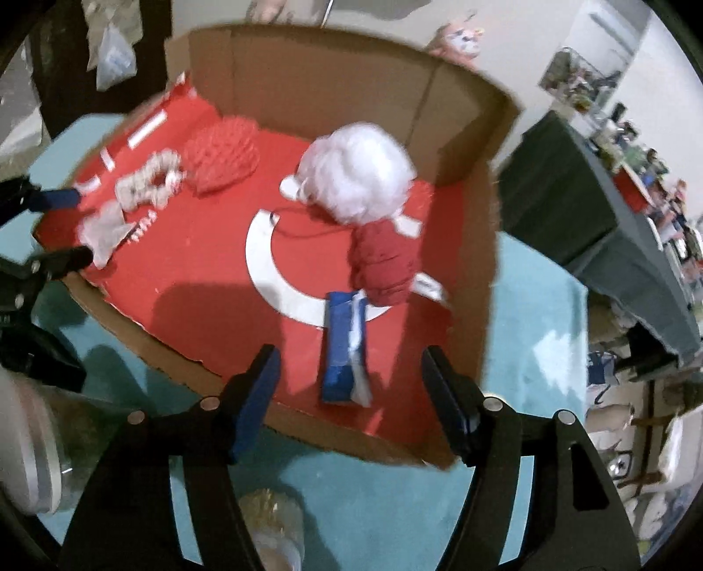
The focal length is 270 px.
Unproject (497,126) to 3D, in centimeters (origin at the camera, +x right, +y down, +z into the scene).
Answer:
(13.1, -13.6, 18.5)

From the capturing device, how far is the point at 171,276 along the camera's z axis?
17.6 cm

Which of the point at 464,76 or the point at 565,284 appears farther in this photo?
the point at 565,284

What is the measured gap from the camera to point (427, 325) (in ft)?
0.604

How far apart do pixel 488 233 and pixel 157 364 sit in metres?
0.213

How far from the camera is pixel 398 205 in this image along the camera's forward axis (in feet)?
0.697

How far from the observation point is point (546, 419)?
65mm

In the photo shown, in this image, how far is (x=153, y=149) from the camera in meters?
0.210

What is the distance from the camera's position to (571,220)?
19.78 inches

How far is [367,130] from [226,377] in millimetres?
206

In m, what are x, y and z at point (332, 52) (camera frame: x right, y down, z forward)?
(-0.015, -0.206, 0.181)

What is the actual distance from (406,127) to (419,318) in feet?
0.588

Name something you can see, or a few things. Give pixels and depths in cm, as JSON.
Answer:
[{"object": "dark-covered table", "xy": [571, 211], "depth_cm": 50.6}, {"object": "red floor", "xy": [198, 272], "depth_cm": 18.3}, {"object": "blue packet", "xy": [345, 352], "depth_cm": 16.3}]

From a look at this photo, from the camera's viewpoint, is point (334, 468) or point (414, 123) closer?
point (334, 468)

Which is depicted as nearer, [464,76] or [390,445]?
[390,445]

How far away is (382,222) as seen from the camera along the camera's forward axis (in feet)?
0.667

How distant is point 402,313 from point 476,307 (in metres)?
0.065

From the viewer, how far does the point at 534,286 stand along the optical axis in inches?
9.61
